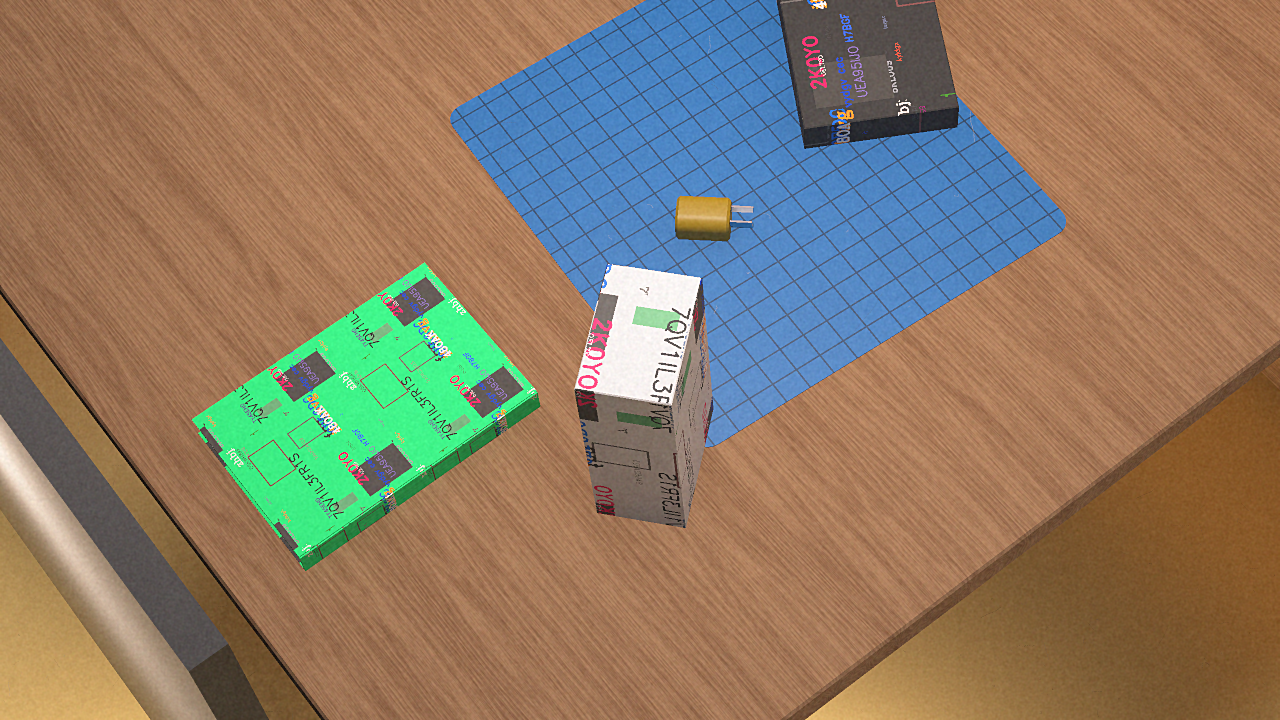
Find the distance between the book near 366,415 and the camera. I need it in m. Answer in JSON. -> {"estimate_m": 1.76}
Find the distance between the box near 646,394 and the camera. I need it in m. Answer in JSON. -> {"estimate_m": 1.57}
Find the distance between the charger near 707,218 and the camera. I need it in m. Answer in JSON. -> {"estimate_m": 1.81}
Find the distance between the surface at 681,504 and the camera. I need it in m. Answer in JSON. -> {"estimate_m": 1.69}
